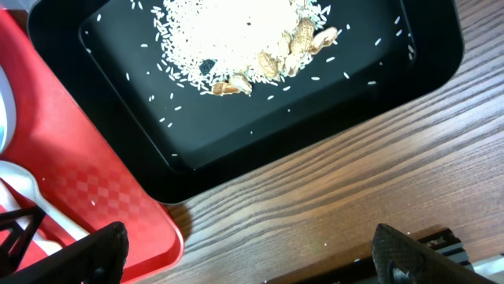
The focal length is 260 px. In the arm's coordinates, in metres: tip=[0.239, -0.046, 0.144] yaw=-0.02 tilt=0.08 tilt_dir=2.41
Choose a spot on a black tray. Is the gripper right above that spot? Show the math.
Black tray: pixel (235, 131)
Going straight down, the gripper lands at: (260, 118)
Offset right in the picture ≈ -0.024 m
Offset up in the picture ≈ -0.012 m
Picture right, in the arm's axes = (cos(yaw), sin(yaw)) = (cos(-0.02), sin(-0.02)) = (1.000, -0.020)
Picture up, in the arm's axes = (-sin(yaw), cos(yaw)) = (0.020, 1.000)
Move = offset right × picture right + offset up × picture up = -0.024 × (1.000, -0.020) + (-0.012) × (0.020, 1.000) = (-0.024, -0.012) m
Target = tip + move = (0.239, -0.046) + (-0.024, -0.012) = (0.215, -0.058) m
Distance to move = √((-0.024)² + (-0.012)²) = 0.027 m
Lined up (within 0.02 m)? 0.027 ≥ 0.02, so no
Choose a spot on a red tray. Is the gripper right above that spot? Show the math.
Red tray: pixel (58, 147)
Going straight down, the gripper lands at: (260, 118)
Offset right in the picture ≈ -0.212 m
Offset up in the picture ≈ -0.037 m
Picture right, in the arm's axes = (cos(yaw), sin(yaw)) = (cos(-0.02), sin(-0.02)) = (1.000, -0.020)
Picture up, in the arm's axes = (-sin(yaw), cos(yaw)) = (0.020, 1.000)
Move = offset right × picture right + offset up × picture up = -0.212 × (1.000, -0.020) + (-0.037) × (0.020, 1.000) = (-0.213, -0.033) m
Target = tip + move = (0.239, -0.046) + (-0.213, -0.033) = (0.026, -0.079) m
Distance to move = √((-0.213)² + (-0.033)²) = 0.216 m
Lined up (within 0.02 m)? 0.216 ≥ 0.02, so no
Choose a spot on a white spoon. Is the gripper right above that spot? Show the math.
White spoon: pixel (18, 177)
Going straight down, the gripper lands at: (260, 118)
Offset right in the picture ≈ -0.264 m
Offset up in the picture ≈ -0.072 m
Picture right, in the arm's axes = (cos(yaw), sin(yaw)) = (cos(-0.02), sin(-0.02)) = (1.000, -0.020)
Picture up, in the arm's axes = (-sin(yaw), cos(yaw)) = (0.020, 1.000)
Move = offset right × picture right + offset up × picture up = -0.264 × (1.000, -0.020) + (-0.072) × (0.020, 1.000) = (-0.265, -0.067) m
Target = tip + move = (0.239, -0.046) + (-0.265, -0.067) = (-0.026, -0.113) m
Distance to move = √((-0.265)² + (-0.067)²) = 0.273 m
Lined up (within 0.02 m)? 0.273 ≥ 0.02, so no
